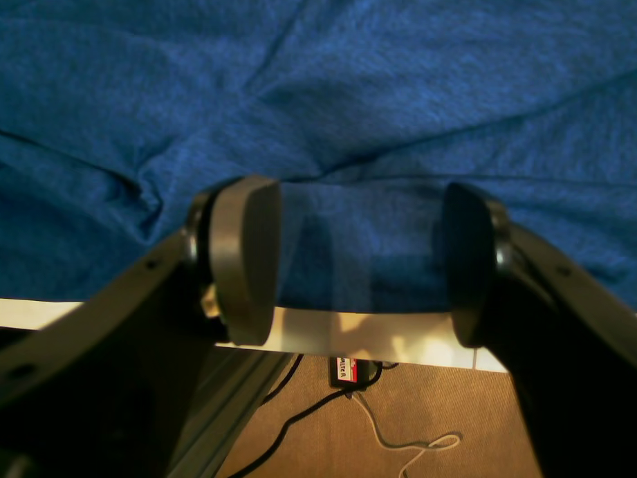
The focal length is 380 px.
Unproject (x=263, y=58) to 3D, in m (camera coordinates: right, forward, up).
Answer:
(-0.024, 0.176, 0.082)

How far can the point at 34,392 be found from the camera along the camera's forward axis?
0.053m

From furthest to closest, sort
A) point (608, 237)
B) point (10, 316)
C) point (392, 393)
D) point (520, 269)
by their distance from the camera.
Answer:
point (392, 393)
point (10, 316)
point (608, 237)
point (520, 269)

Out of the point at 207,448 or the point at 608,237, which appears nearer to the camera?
the point at 608,237

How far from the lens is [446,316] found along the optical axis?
18.9cm

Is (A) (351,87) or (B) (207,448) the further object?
(B) (207,448)

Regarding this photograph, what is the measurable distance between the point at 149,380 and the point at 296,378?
103.1cm

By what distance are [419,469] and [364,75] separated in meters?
1.147

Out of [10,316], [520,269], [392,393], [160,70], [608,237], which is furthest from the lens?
[392,393]

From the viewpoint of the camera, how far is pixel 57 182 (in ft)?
0.679

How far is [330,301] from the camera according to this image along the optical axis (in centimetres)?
19.1

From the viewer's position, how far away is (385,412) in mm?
1009

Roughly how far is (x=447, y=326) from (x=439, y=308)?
0.058ft

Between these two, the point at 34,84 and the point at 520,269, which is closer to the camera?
the point at 520,269

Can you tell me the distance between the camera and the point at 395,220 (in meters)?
0.172

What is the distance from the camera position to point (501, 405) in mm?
925

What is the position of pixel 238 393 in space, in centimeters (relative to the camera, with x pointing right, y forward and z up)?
(-7.2, 35.5, -14.2)

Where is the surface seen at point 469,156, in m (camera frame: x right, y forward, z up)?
(0.061, 0.146, 0.033)

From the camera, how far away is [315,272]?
188 mm

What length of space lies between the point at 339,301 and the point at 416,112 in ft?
0.315

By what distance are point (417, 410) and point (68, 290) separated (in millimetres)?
954

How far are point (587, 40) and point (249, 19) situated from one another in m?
0.145

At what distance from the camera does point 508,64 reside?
0.149 meters
